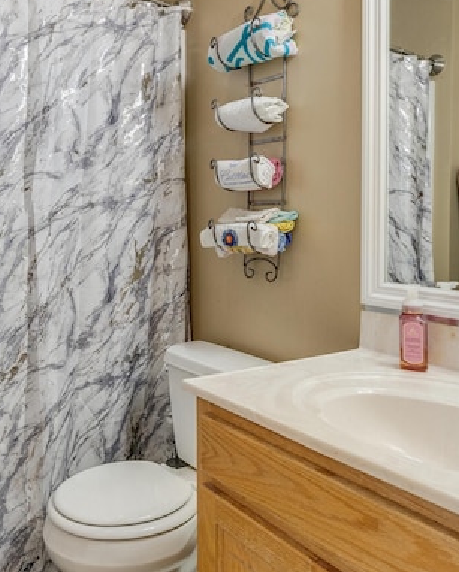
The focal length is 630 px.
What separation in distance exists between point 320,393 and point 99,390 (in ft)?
3.27

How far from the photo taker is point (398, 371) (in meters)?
1.47

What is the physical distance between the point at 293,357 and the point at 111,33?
1.19 metres

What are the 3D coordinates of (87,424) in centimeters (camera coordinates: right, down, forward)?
(-47, 45, 210)

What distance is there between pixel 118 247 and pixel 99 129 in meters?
0.40

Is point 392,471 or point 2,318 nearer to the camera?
point 392,471

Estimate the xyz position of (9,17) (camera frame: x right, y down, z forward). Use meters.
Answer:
(-0.65, -0.80, 1.75)

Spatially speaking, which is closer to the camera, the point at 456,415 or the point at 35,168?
the point at 456,415

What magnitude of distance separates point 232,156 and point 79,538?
1191mm

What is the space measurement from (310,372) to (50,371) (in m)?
0.92

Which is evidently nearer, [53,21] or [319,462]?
[319,462]

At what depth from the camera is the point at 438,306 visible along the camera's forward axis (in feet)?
4.86

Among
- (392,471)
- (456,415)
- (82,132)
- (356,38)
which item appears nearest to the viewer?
(392,471)

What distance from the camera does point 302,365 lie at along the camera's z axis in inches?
59.0

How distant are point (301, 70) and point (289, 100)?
0.29 feet

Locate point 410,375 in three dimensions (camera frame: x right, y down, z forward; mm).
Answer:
(372, 182, 1439)

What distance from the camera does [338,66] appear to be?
1.65 m

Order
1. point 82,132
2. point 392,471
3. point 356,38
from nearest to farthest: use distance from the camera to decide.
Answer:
point 392,471
point 356,38
point 82,132

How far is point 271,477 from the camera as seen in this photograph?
1197 mm

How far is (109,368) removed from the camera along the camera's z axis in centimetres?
213

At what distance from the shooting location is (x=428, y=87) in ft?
4.85

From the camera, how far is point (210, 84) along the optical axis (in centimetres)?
211

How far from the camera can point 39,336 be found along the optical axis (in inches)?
76.8
